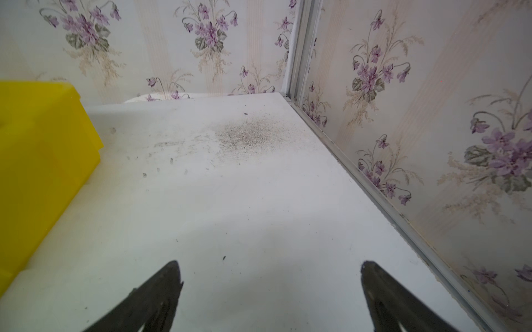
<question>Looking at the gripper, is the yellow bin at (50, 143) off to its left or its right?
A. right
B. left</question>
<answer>B</answer>
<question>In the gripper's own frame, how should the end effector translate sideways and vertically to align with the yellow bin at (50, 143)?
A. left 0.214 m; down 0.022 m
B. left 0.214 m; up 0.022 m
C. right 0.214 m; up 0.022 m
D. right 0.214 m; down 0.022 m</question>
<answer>B</answer>
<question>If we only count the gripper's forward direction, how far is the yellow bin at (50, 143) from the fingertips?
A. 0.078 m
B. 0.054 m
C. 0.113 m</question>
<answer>C</answer>
